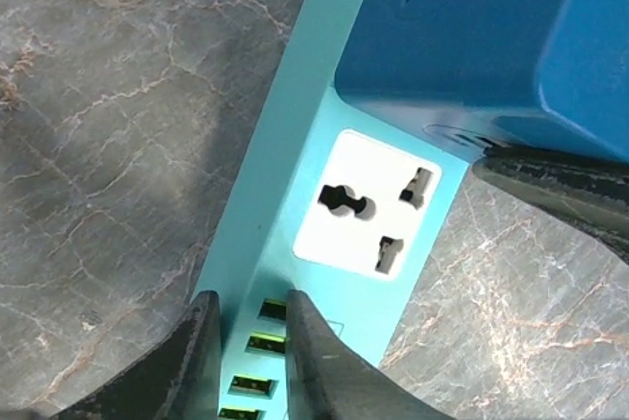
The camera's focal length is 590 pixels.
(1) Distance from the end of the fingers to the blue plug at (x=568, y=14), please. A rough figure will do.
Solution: 0.10 meters
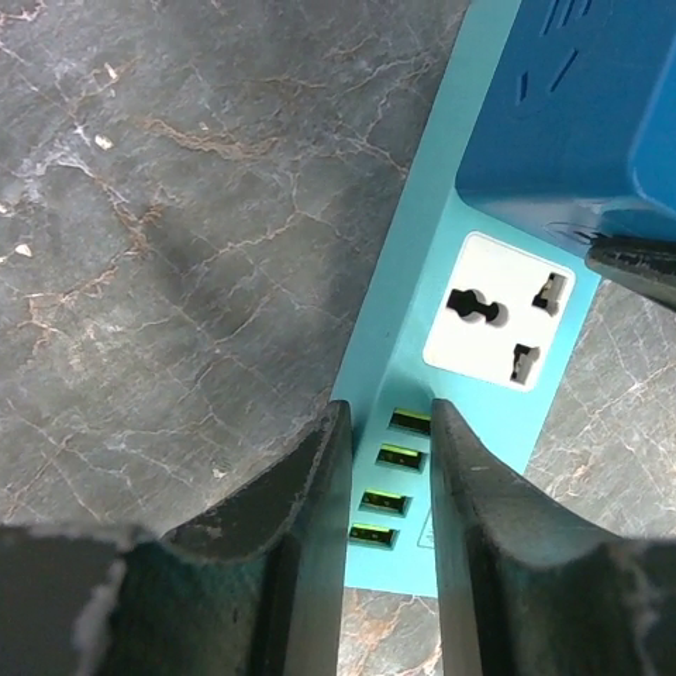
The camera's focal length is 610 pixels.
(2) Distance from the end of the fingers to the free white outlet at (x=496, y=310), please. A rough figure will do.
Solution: 0.04 meters
